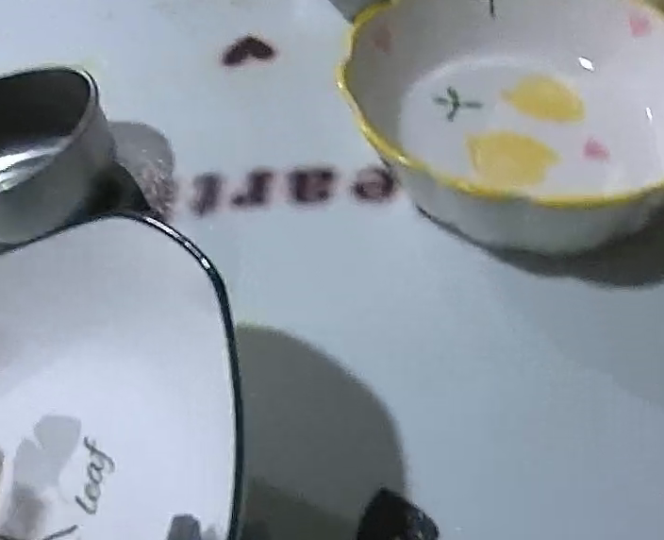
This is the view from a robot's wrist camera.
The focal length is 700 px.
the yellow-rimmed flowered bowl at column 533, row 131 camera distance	10.6 inches.
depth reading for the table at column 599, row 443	7.8 inches.
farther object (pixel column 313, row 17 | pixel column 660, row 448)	Pixel column 313, row 17.
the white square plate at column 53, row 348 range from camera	7.3 inches.
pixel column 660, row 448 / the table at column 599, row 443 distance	0.8 inches.
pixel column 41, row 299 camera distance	7.4 inches.
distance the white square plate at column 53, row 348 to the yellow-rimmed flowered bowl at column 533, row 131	7.7 inches.
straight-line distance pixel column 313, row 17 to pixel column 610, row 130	6.4 inches.
